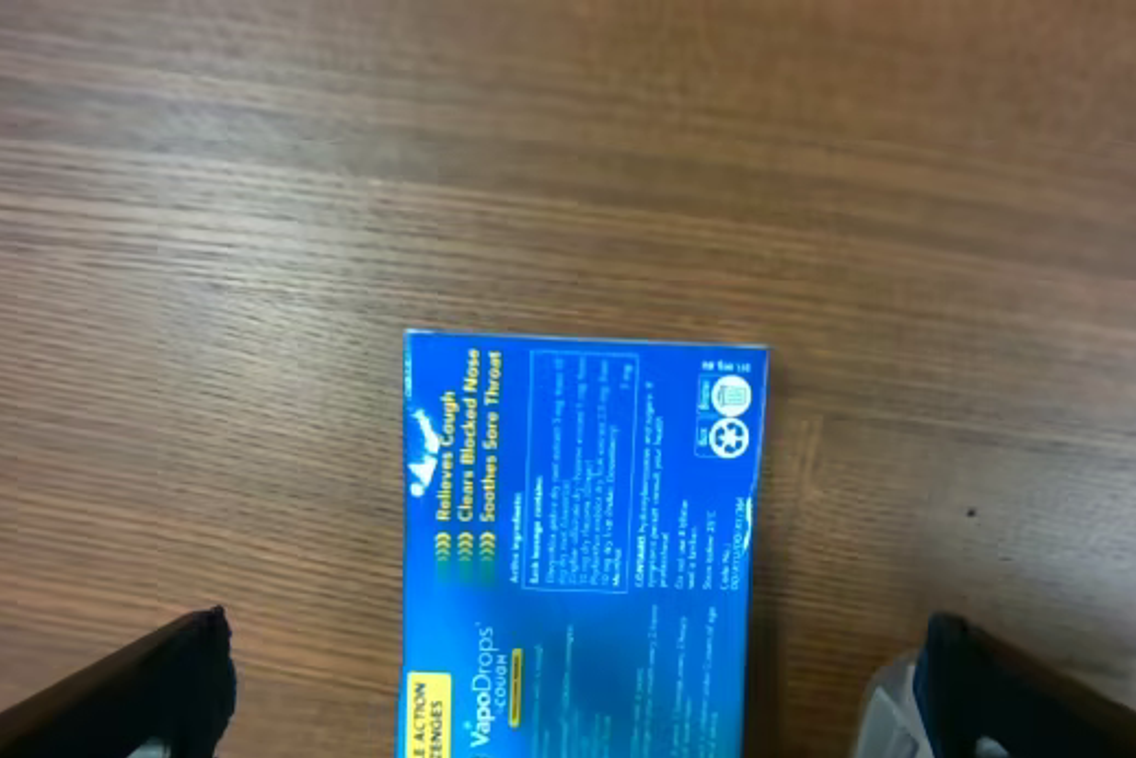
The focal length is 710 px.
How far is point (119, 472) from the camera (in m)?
0.191
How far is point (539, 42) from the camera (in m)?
0.186
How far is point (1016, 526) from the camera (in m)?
0.193
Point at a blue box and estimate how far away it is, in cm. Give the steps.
Position in the image: (585, 441)
Opposite edges: (405, 559), (746, 567)
Size in pixels = √((746 - 405)² + (567 - 559)²) = 341 px
Actual size ≈ 7.7 cm
Distance = focal length · actual size / size in pixels = 710 · 7.7 / 341 = 16.0 cm
